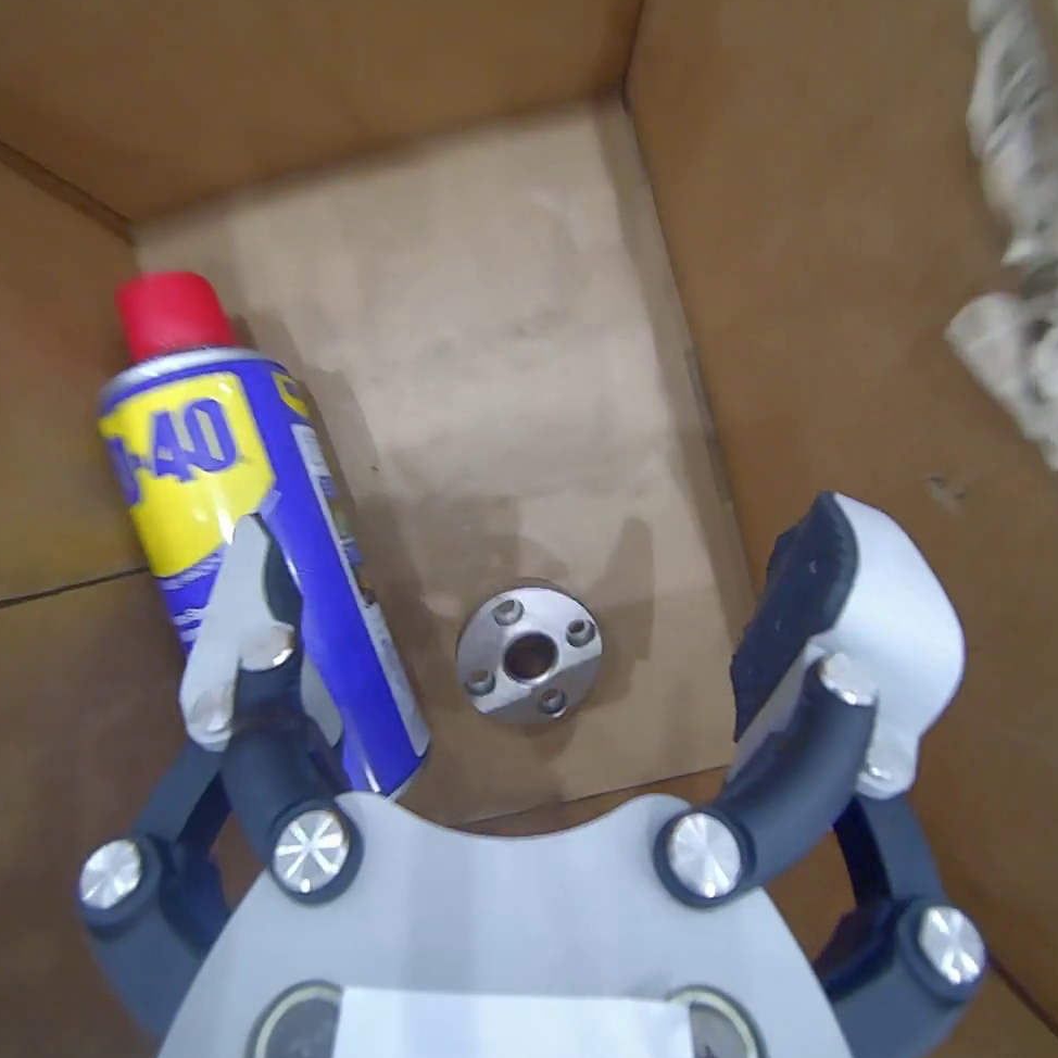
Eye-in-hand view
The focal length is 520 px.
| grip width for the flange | 60 mm |
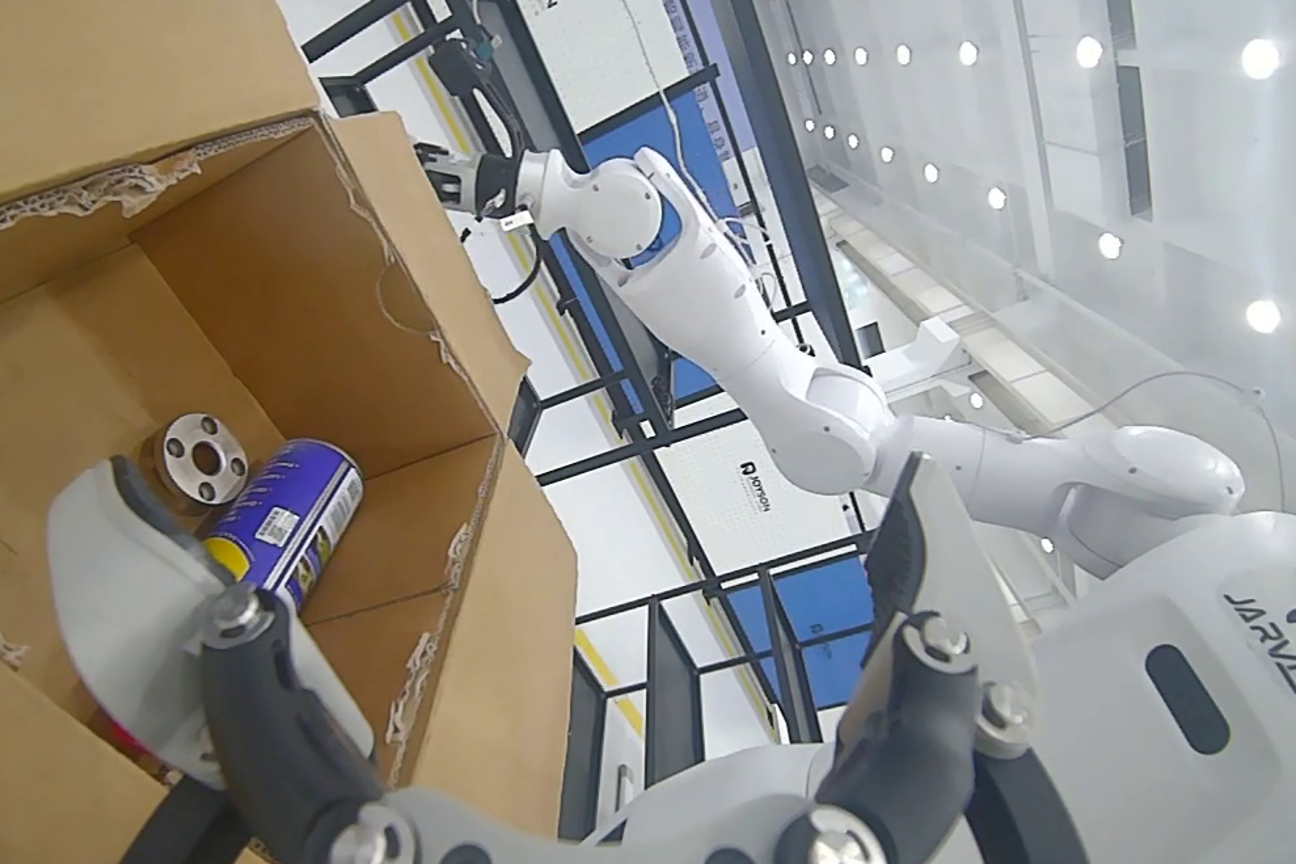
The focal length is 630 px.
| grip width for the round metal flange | 53 mm |
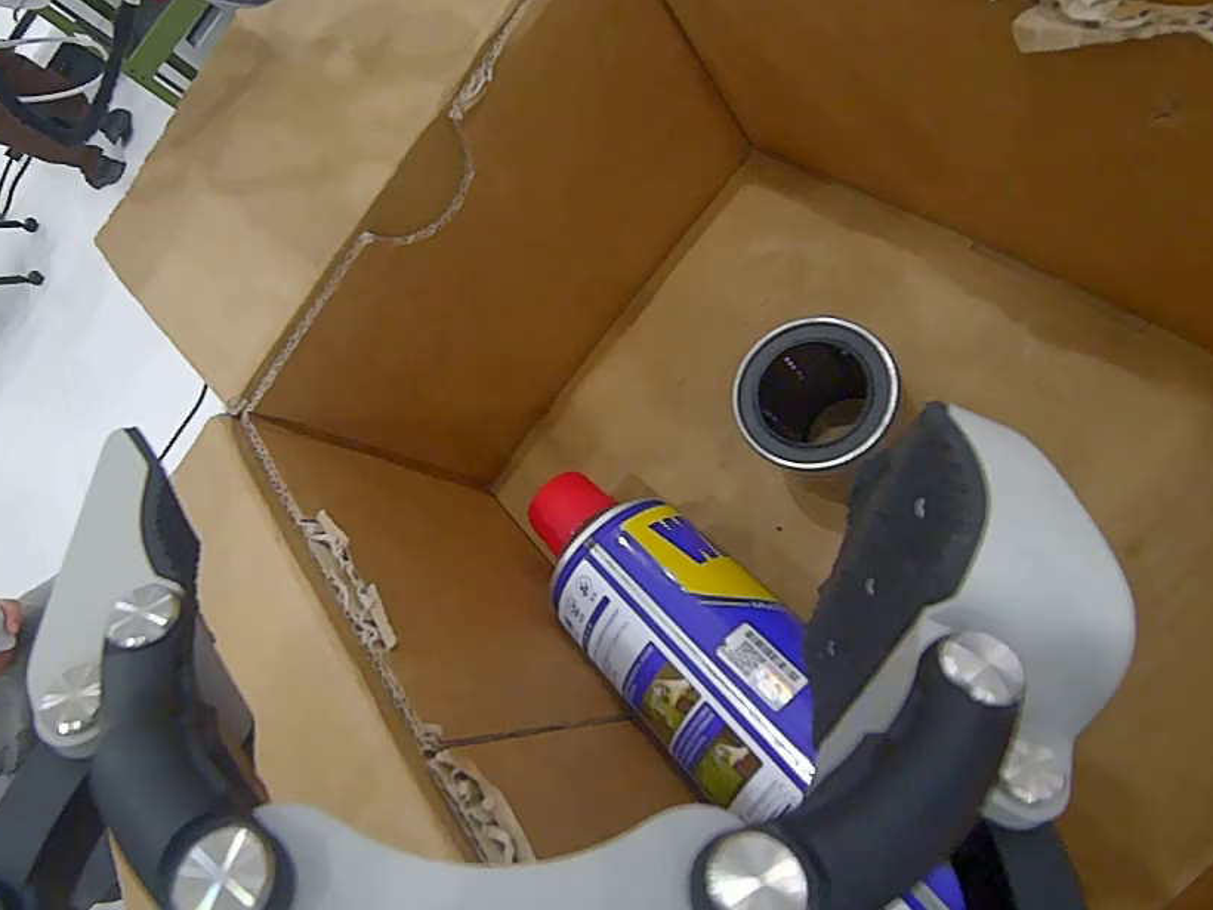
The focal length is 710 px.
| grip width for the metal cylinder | 52 mm |
